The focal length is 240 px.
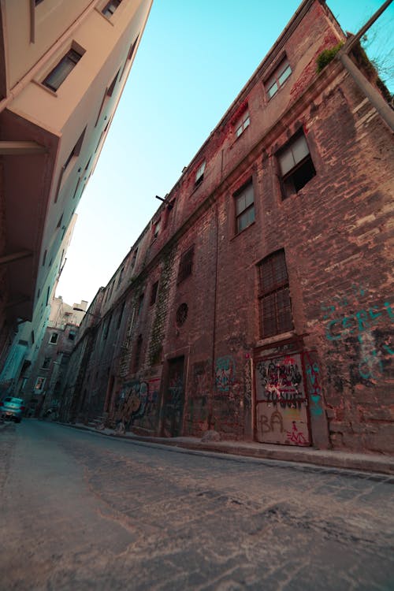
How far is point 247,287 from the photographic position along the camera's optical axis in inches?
252

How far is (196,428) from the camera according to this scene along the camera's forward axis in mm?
6297

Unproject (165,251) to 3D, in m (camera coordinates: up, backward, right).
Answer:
(2.25, -12.41, -1.64)

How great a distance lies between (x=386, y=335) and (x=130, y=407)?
9430 mm

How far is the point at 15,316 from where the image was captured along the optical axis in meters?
10.2

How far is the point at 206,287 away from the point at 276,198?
3383 millimetres

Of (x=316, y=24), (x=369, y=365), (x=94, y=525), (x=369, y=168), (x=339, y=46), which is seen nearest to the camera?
(x=94, y=525)

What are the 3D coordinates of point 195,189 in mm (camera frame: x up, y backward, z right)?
(5241, -11938, -58)

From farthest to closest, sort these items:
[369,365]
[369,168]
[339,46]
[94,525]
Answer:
[339,46] → [369,168] → [369,365] → [94,525]

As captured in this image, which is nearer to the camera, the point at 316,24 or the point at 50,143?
the point at 50,143

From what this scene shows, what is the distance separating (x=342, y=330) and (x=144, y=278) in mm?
11548

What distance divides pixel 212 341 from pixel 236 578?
6.05 metres

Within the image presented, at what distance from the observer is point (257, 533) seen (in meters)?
1.12

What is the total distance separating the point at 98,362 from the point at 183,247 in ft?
36.1

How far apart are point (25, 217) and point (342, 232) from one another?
6484 millimetres

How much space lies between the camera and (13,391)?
22.0 metres

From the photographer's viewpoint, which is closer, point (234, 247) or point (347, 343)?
point (347, 343)

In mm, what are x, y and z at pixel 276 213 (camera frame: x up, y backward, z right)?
(2143, -6344, 2081)

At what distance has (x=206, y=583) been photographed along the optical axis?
2.51 feet

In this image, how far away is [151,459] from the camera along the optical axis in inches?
131

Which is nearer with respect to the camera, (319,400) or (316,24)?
(319,400)

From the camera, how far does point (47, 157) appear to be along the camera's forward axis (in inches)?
161

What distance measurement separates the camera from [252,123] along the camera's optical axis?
910 centimetres
